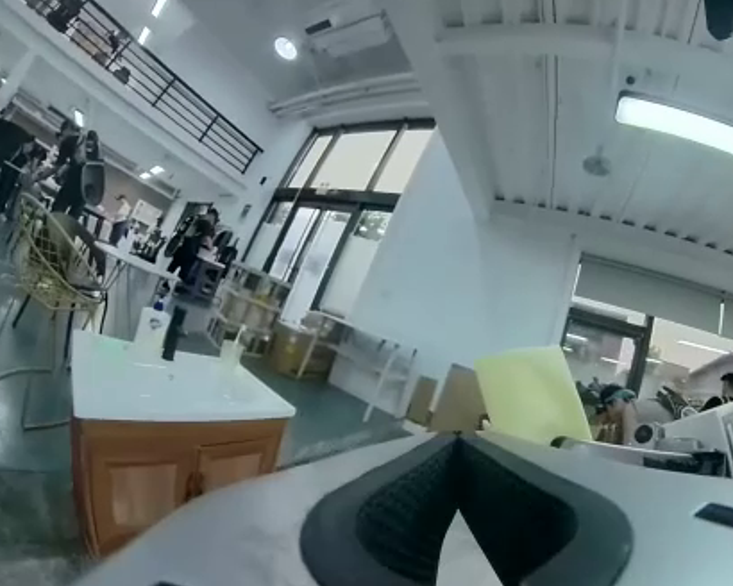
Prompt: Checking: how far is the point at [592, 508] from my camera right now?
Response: Around 0.04m

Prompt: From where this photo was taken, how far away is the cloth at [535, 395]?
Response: Around 0.13m

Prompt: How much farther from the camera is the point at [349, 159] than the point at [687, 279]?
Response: Around 3.35m

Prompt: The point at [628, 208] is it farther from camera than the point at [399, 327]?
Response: No

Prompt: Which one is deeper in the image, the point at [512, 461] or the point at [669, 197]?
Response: The point at [669, 197]

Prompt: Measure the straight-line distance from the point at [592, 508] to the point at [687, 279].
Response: Around 3.55m

